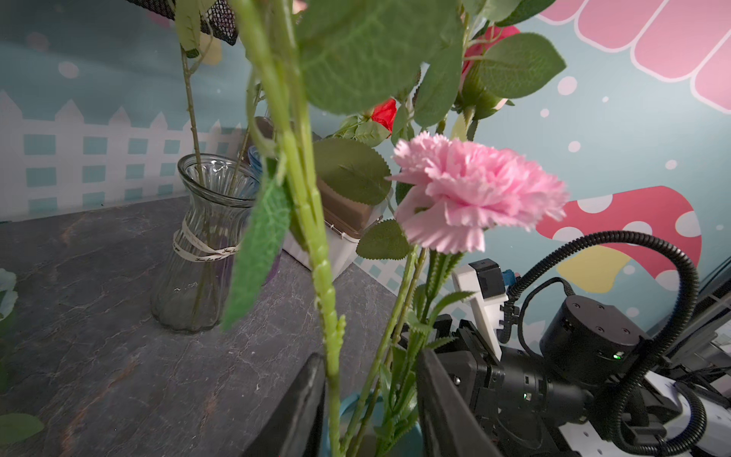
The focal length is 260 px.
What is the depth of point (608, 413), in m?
0.239
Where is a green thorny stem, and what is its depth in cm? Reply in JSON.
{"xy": [397, 313], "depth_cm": 15.5}
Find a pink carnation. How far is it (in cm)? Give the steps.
Position in the image: (478, 187)
Opposite edges: (465, 251), (487, 146)
Apparent size = √((487 - 465)² + (251 - 146)²) = 107 px
Real size ≈ 3.8 cm
Depth = focal length × real size / apparent size = 260 × 3.8 / 107 = 9.2 cm
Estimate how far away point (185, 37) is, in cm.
21.8
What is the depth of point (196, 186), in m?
0.259
